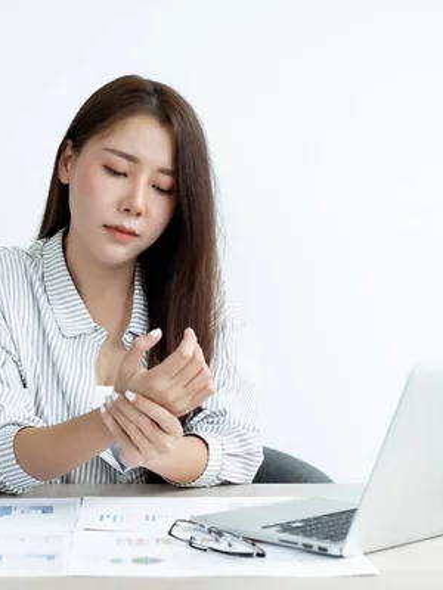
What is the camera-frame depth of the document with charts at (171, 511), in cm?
144.0
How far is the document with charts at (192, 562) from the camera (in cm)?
114.2
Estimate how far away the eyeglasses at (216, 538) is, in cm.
122.8
